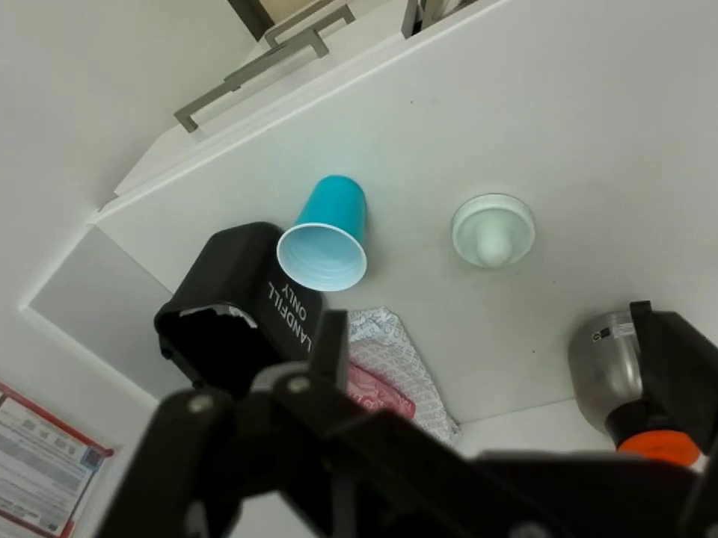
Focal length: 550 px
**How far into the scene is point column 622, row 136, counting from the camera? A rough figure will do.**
57 centimeters

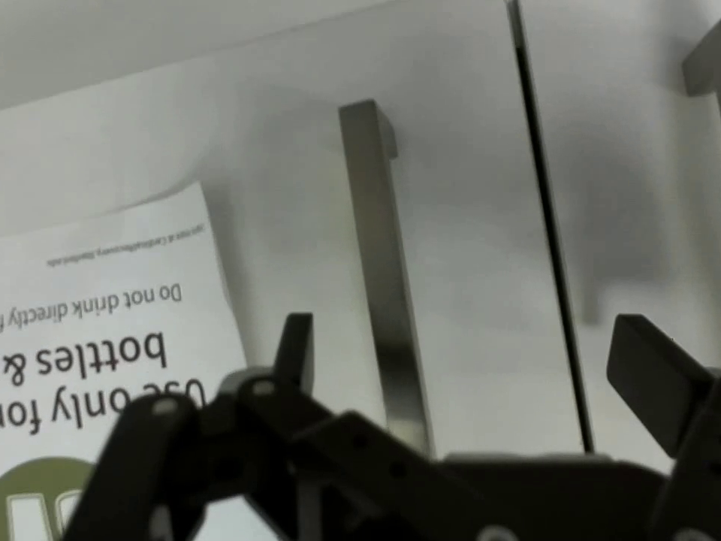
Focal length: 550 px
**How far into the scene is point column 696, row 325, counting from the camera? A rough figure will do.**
18 centimeters

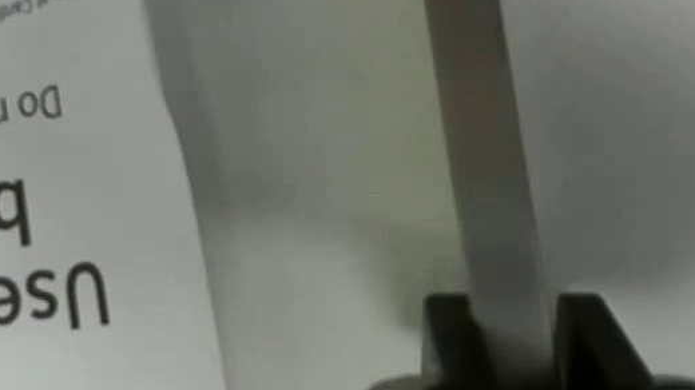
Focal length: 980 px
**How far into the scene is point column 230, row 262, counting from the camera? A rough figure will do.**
21 centimeters

